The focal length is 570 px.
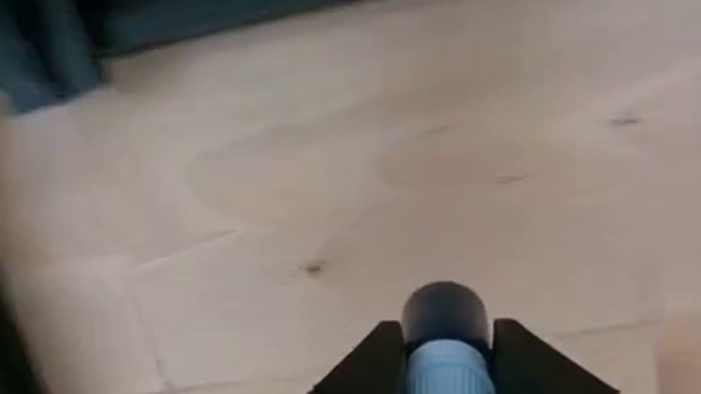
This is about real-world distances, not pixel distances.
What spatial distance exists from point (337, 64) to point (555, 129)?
0.060 meters

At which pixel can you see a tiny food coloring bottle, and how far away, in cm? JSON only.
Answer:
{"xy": [446, 387], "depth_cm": 8.3}

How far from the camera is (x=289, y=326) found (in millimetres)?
166

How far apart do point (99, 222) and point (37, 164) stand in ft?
0.074

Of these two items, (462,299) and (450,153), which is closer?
(462,299)

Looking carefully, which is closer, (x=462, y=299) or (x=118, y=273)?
(x=462, y=299)

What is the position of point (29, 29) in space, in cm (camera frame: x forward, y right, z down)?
(12.9, -6.8, -3.6)

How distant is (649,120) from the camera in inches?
5.77

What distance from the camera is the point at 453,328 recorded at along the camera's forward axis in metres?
0.094

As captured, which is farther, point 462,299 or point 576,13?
point 576,13

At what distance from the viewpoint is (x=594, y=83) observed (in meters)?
0.146

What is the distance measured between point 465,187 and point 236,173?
0.205ft

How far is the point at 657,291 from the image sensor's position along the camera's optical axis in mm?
154

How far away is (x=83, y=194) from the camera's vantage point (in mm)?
165

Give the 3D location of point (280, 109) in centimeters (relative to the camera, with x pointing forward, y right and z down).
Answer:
(15.4, -1.8, -2.2)

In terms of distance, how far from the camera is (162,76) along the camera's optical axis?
0.510ft

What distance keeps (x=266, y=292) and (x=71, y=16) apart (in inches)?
3.28

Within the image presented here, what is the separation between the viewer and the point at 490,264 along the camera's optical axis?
15.8 centimetres
